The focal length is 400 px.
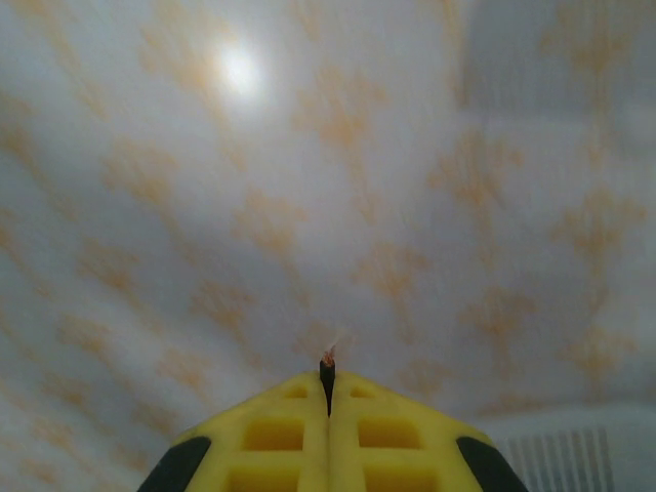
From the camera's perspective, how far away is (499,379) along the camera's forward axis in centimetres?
35.3

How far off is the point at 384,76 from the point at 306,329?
0.682 feet

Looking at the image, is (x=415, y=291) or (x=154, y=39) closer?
(x=154, y=39)

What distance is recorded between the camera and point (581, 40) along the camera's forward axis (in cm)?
20.9

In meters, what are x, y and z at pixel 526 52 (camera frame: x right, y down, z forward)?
(0.105, -0.102, 0.214)

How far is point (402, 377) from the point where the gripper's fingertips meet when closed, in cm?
28.8

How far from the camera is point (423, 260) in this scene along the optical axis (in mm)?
293

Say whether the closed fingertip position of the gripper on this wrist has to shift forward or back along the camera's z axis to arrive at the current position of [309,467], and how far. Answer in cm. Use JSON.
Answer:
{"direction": "back", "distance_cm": 3.7}

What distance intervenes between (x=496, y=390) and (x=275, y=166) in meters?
0.278

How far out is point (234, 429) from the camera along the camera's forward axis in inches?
2.61

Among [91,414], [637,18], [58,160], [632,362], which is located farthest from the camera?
[91,414]

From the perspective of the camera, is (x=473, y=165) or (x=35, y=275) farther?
(x=35, y=275)

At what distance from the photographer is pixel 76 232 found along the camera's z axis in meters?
0.303

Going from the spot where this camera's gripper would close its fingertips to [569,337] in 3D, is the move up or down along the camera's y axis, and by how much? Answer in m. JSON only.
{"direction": "down", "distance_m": 0.042}

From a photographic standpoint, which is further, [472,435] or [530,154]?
[530,154]

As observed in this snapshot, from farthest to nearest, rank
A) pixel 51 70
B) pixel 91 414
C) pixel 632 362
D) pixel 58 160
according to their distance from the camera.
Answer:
pixel 91 414 > pixel 632 362 > pixel 58 160 > pixel 51 70

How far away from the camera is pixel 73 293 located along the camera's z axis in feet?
1.109

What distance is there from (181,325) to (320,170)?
0.630ft

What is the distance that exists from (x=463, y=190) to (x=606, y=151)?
85mm

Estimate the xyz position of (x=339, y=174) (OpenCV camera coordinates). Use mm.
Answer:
(5, -44, 261)

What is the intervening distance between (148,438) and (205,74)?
1.324ft

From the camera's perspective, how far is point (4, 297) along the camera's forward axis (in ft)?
1.137

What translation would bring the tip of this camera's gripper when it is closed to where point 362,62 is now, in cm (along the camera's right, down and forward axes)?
(1.7, -13.6, 13.0)

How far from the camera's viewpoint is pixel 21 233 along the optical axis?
0.308m

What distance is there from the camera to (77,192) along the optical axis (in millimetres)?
284

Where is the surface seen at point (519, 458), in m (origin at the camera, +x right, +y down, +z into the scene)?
(0.175, 0.202, 0.371)

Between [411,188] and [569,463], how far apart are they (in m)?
0.309
